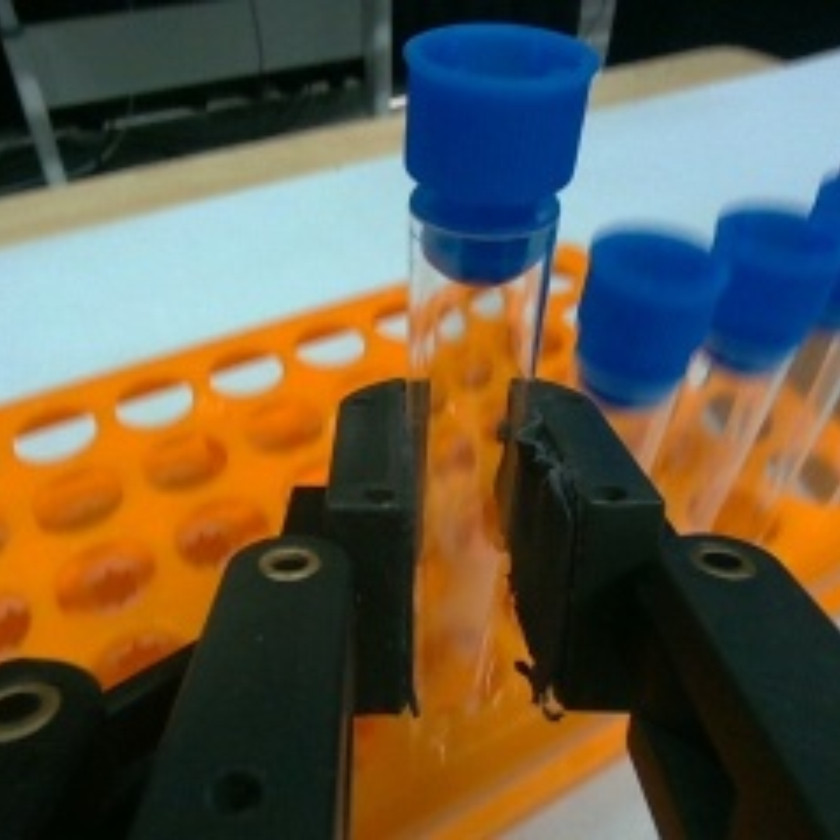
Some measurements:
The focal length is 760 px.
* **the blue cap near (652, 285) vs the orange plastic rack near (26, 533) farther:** The orange plastic rack.
